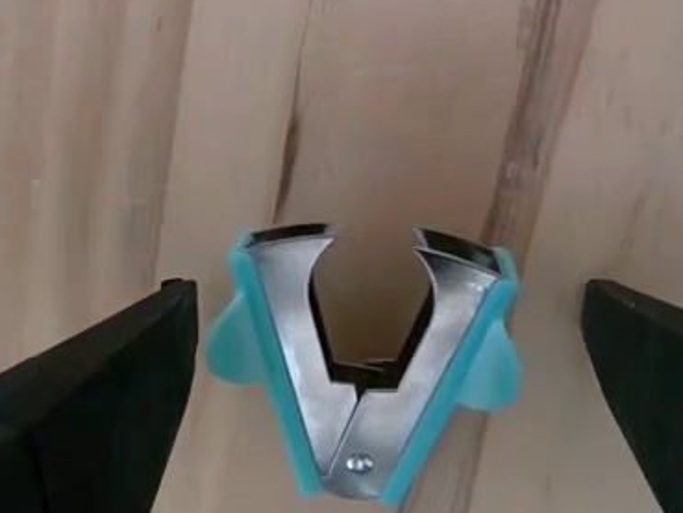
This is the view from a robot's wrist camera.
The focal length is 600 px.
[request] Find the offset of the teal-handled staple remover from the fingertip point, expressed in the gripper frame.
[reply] Left 0.7 cm; down 1.3 cm; back 1.1 cm.
